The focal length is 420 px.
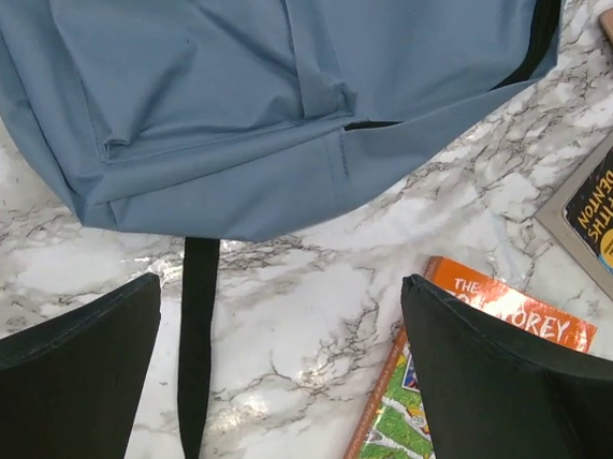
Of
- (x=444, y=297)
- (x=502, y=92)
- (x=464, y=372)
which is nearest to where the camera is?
(x=464, y=372)

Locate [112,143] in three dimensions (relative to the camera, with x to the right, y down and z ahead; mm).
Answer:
(-119, -53, 254)

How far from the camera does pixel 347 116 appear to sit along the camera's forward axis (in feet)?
0.991

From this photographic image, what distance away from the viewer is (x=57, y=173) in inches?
10.04

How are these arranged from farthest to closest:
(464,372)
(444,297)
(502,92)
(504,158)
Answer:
(504,158) > (502,92) > (444,297) > (464,372)

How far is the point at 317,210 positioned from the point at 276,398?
14.9 cm

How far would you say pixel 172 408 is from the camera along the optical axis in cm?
31.4

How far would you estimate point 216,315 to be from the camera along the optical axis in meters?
0.321

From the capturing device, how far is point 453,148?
13.73 inches

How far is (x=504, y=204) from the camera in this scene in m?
0.351

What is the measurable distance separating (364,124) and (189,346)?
8.30 inches

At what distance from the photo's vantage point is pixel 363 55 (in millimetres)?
317

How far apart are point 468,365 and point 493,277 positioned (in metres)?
0.281

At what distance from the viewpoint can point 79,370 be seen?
93mm

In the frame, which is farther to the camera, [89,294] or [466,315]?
[89,294]

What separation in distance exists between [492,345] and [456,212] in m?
0.278

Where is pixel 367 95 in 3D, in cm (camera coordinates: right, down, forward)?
(4.5, -9.9, 31.1)

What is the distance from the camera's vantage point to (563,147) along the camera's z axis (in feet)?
1.181

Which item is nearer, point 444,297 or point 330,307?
point 444,297

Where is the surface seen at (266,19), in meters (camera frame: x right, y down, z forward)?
(-0.026, -0.137, 0.273)

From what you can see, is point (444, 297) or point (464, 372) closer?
point (464, 372)

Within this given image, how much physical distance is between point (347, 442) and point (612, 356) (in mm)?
235

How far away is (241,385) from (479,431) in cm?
26.1
